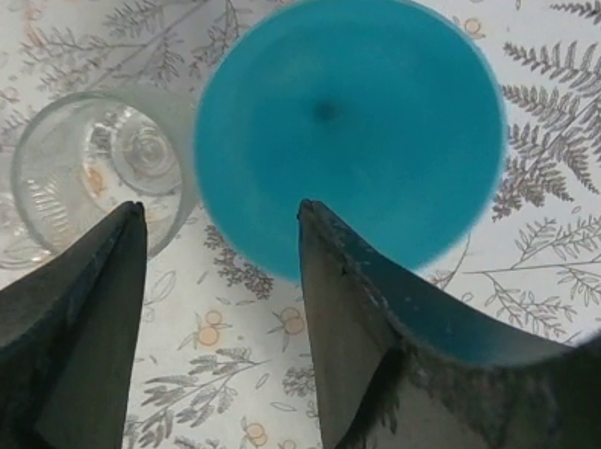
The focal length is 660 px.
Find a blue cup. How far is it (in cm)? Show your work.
Pixel: (348, 118)
Edges: (195, 150), (505, 116)
Apparent size = sqrt((505 - 195)^2 + (150 - 116)^2) = 312 px
True size: about 8.3 cm
Distance = focal length * true size / apparent size = 660 * 8.3 / 312 = 17.6 cm
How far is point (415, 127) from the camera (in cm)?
17.9
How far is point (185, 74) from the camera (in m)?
0.35
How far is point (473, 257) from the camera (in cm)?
34.0
